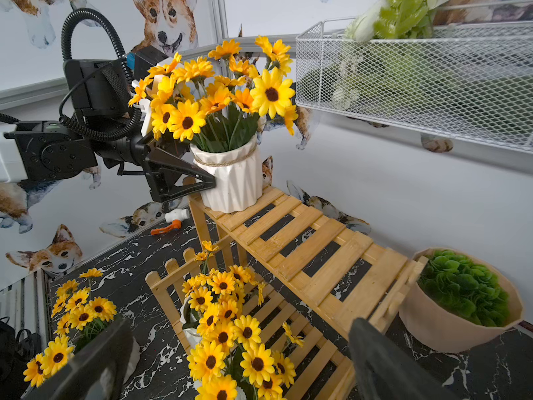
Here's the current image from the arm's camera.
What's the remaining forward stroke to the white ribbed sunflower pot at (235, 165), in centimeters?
~18.7 cm.
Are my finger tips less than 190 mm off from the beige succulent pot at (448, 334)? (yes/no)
No.
